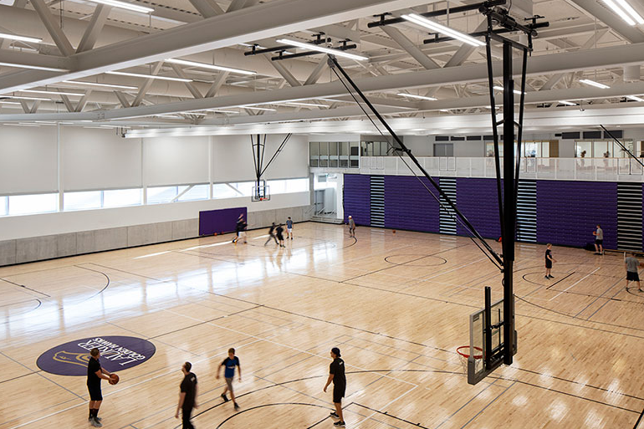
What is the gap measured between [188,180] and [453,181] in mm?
16323

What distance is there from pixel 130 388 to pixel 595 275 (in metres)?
18.7

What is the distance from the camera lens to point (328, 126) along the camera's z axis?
22.5 metres

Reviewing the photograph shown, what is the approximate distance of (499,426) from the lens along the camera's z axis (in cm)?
988

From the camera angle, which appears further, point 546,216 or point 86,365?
point 546,216

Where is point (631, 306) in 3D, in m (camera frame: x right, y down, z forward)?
(9.94, 2.94, 17.92)

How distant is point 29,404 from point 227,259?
51.3ft

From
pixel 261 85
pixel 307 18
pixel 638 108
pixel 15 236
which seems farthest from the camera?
pixel 15 236

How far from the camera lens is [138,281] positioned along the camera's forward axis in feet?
71.1

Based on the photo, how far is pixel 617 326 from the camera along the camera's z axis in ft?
51.8

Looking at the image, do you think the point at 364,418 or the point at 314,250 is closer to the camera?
the point at 364,418

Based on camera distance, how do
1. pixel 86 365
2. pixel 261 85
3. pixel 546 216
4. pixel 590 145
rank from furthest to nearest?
1. pixel 590 145
2. pixel 546 216
3. pixel 261 85
4. pixel 86 365

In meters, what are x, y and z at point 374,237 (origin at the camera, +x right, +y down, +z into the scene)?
(3.17, 1.36, 33.32)

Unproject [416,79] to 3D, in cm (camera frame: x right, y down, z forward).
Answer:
(175, -253, 1008)

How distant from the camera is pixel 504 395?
440 inches

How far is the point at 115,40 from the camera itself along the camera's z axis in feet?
37.5

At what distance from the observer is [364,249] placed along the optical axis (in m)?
28.8

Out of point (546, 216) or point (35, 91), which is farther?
point (546, 216)

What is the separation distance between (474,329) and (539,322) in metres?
10.7

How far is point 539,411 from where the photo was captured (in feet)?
34.4

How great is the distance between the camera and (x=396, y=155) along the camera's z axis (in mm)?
36741

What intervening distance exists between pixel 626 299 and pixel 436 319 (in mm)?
7215

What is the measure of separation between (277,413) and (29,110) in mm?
16991
